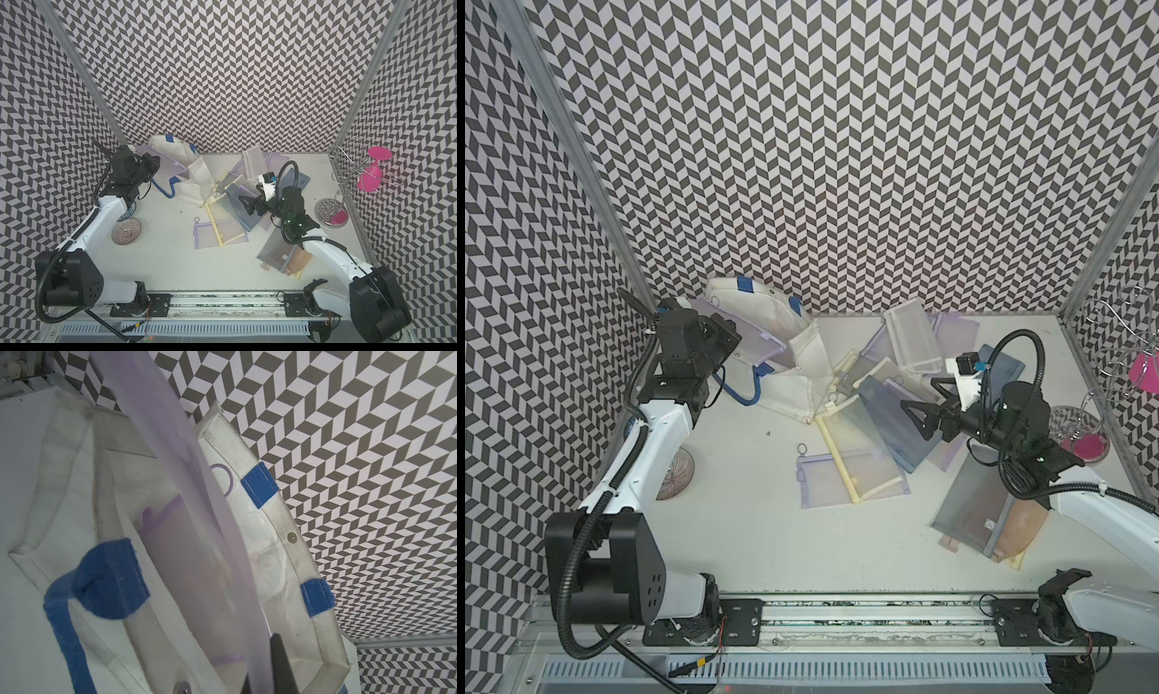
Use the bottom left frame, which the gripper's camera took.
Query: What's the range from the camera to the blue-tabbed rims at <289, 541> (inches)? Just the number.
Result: 9.6
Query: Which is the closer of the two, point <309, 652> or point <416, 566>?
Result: point <309, 652>
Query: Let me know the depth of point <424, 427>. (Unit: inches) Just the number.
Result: 9.9
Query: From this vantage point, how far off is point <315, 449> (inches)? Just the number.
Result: 12.6
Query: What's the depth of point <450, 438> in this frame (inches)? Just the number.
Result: 9.8
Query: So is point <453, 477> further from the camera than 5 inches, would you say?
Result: Yes
